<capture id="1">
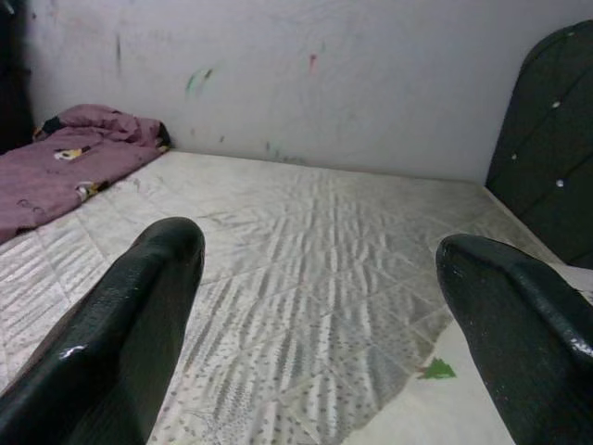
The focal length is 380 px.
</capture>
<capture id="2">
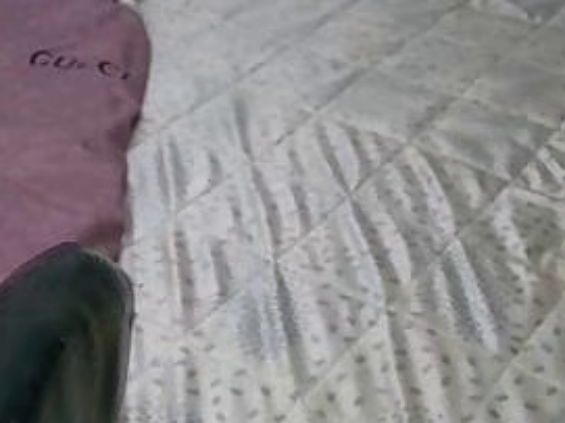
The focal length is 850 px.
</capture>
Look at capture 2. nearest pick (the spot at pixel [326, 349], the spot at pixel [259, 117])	The spot at pixel [326, 349].
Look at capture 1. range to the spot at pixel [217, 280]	748 millimetres.
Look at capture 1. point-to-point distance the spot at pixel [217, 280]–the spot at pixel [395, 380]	378 millimetres.
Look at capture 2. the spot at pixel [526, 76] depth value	818 millimetres.
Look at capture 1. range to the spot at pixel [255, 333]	625 millimetres.
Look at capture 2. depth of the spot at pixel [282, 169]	707 millimetres.
